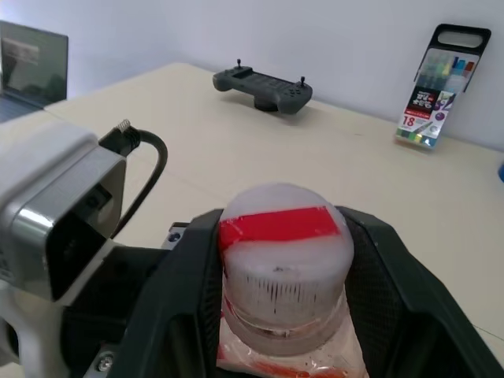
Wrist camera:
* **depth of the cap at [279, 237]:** 7.7 centimetres
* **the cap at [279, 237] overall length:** 4.9 centimetres
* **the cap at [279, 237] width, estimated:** 3.0 centimetres
